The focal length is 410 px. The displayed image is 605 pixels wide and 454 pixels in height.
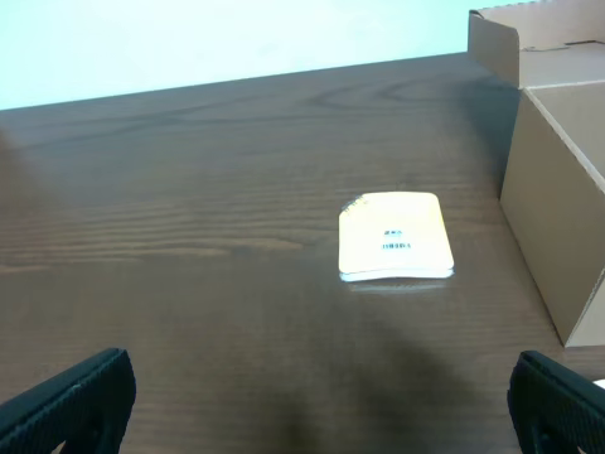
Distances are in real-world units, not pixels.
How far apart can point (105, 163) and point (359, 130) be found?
0.955 ft

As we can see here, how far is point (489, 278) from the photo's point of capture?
0.276 meters

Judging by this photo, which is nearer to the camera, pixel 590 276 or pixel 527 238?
pixel 590 276

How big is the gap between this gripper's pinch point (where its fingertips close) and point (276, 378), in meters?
0.165

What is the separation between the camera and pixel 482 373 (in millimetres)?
229

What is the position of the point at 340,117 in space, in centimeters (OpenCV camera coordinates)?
(4.5, -12.5, 46.8)

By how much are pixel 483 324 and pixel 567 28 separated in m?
0.290

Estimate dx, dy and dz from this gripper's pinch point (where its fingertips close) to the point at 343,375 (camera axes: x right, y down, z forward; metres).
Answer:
(0.022, 0.054, 0.148)

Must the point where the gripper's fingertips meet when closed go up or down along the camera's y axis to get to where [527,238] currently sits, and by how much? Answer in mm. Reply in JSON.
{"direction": "up", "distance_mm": 26}

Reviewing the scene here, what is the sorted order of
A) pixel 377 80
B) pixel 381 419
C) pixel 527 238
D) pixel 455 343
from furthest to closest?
pixel 377 80 → pixel 527 238 → pixel 455 343 → pixel 381 419

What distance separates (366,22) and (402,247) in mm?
379

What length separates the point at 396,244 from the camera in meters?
0.292

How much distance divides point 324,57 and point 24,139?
418 millimetres

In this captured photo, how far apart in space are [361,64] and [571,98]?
35.1cm

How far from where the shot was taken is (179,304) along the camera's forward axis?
304 millimetres

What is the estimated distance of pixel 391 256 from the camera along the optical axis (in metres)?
0.286

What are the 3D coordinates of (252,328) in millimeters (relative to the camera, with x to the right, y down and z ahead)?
(-33, 68, 277)

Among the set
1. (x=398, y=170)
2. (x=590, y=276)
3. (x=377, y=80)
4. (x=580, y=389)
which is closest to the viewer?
(x=580, y=389)

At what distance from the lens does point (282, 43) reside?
1.838 feet

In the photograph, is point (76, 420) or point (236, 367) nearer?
point (76, 420)

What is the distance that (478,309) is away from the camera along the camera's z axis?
0.853 feet

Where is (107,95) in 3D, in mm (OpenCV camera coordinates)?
(-289, -196, 618)

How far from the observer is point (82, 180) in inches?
17.88

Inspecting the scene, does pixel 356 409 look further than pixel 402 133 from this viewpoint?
No

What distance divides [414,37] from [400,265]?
1.312ft

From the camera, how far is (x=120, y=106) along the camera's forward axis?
59.0cm

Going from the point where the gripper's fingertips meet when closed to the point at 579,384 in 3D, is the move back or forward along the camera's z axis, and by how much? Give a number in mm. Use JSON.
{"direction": "back", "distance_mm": 22}
